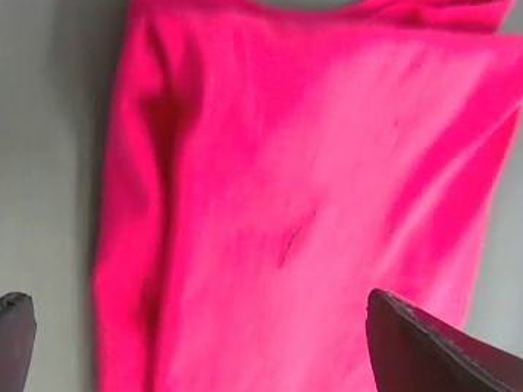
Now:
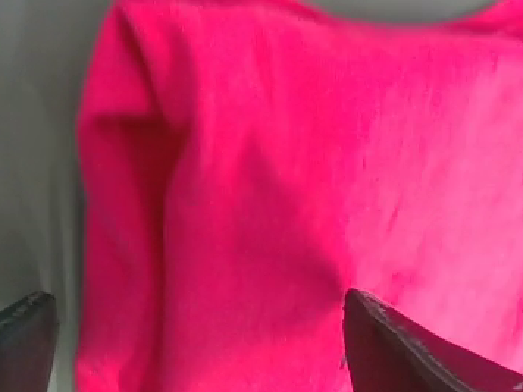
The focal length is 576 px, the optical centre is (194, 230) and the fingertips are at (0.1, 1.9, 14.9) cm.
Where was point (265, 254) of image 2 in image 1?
[233, 185]
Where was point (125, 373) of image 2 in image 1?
[135, 274]
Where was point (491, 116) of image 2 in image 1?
[375, 81]
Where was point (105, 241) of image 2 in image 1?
[122, 176]
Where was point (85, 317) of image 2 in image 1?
[105, 234]
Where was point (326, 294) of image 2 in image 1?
[270, 211]
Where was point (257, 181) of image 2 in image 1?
[234, 137]
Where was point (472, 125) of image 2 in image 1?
[364, 88]
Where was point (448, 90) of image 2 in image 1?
[350, 64]
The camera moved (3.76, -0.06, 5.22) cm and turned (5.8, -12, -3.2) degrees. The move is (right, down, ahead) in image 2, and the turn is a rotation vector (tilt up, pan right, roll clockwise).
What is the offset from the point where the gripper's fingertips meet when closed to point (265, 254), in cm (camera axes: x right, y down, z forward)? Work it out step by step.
In image 1: (233, 185)
Lens distortion: small
With the camera's turn undone = (233, 185) rotated by (-5.8, 12, 3.2) degrees = (358, 249)
Disparity in x = 358 - 265 = 93 px
Pixels from centre = 358 - 194 = 164 px
Depth = (focal length * move right - pixels from centre * move ahead) / disparity = (576 * 3.76 - 164 * 5.22) / 93 = (2165.76 - 856.08) / 93 = 1309.68 / 93 = 14.1 cm
Right of the camera = (x - centre x) * depth / focal length = (265 - 194) * 14.1 / 576 = 1.7 cm
Down from the camera = (y - centre y) * depth / focal length = (254 - 230) * 14.1 / 576 = 0.6 cm
From the fingertips = (right, down, depth) - fingertips = (1.7, 0.6, 14.1) - (0.1, 1.9, 14.9) = (1.6, -1.3, -0.8) cm
Is that point where the fingertips would close? maybe
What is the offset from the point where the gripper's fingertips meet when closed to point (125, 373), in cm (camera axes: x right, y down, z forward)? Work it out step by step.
In image 1: (135, 274)
Lens distortion: small
With the camera's turn undone = (135, 274) rotated by (-5.8, 12, 3.2) degrees = (252, 333)
Disparity in x = 252 - 125 = 127 px
Pixels from centre = 252 - 194 = 58 px
Depth = (focal length * move right - pixels from centre * move ahead) / disparity = (576 * 3.76 - 58 * 5.22) / 127 = (2165.76 - 302.76) / 127 = 1863 / 127 = 14.7 cm
Right of the camera = (x - centre x) * depth / focal length = (125 - 194) * 14.7 / 576 = -1.8 cm
Down from the camera = (y - centre y) * depth / focal length = (373 - 230) * 14.7 / 576 = 3.6 cm
From the fingertips = (right, down, depth) - fingertips = (-1.8, 3.6, 14.7) - (0.1, 1.9, 14.9) = (-1.9, 1.7, -0.2) cm
Is that point where the fingertips would close? yes
